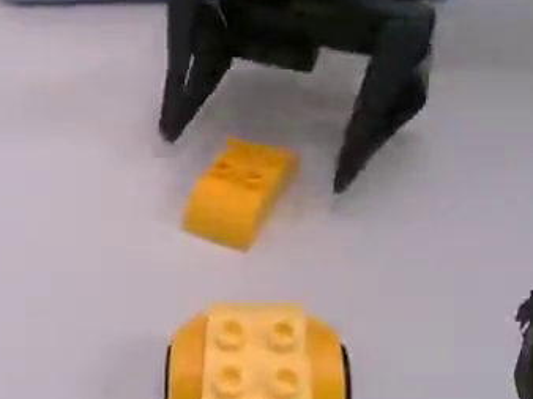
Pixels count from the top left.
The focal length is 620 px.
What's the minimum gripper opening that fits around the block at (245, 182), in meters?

around 0.034 m

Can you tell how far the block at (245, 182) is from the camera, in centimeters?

around 28.5 cm

